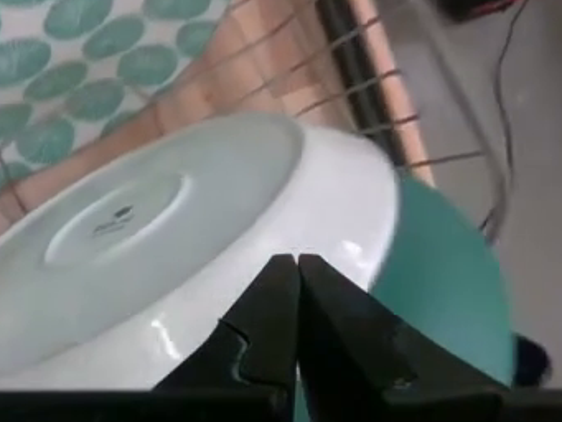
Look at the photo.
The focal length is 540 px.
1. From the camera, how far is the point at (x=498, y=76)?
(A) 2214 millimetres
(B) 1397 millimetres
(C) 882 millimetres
B
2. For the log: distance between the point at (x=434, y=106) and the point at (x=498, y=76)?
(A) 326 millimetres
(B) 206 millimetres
B
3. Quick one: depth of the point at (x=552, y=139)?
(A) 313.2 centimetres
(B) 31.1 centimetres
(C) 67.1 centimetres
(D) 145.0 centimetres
D
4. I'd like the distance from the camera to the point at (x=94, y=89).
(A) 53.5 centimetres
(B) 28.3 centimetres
B
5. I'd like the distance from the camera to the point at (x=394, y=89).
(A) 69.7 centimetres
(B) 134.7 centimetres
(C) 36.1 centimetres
C
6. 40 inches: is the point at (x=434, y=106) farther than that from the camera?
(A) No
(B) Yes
B
